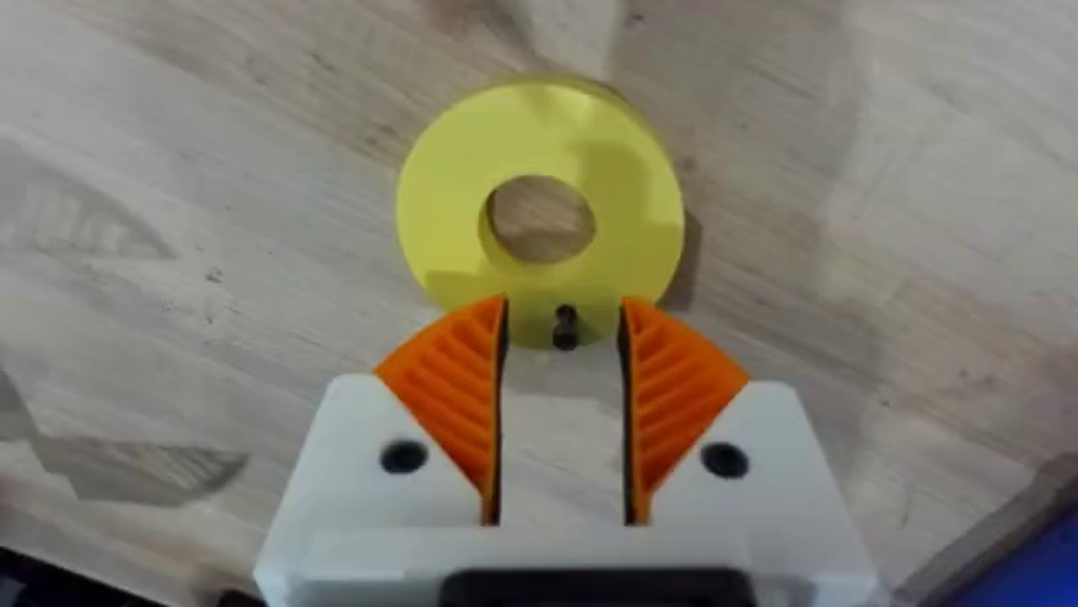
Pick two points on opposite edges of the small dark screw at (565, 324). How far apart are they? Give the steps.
Actual size ≈ 1.6 cm
Opposite edges: (565, 304), (565, 349)
Size in the image = 349 - 304 = 45 px
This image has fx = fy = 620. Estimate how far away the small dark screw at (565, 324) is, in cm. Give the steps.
Depth = focal length * actual size / size in the image = 620 * 1.6 / 45 = 22.0 cm
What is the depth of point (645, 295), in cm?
20.0
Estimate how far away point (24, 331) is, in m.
0.258
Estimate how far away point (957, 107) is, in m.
0.177
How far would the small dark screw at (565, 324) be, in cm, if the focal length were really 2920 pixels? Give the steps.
Depth = focal length * actual size / size in the image = 2920 * 1.6 / 45 = 103.8 cm
